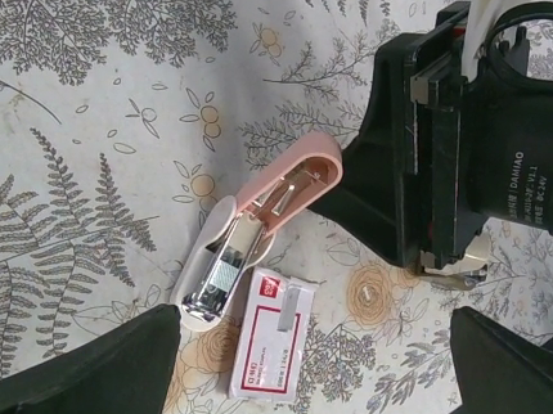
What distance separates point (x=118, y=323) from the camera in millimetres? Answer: It's roughly 230 millimetres from the lens.
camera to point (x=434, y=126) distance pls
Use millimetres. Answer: 180 millimetres.
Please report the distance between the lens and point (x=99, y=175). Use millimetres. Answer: About 233 millimetres from the camera.
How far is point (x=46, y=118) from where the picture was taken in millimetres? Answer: 224 millimetres, roughly.
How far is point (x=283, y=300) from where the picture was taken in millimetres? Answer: I'd estimate 262 millimetres.
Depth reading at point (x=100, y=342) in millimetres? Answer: Estimated at 112 millimetres.
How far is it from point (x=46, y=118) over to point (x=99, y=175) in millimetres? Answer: Straight line: 31 millimetres.
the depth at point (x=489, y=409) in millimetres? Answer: Maybe 107 millimetres.
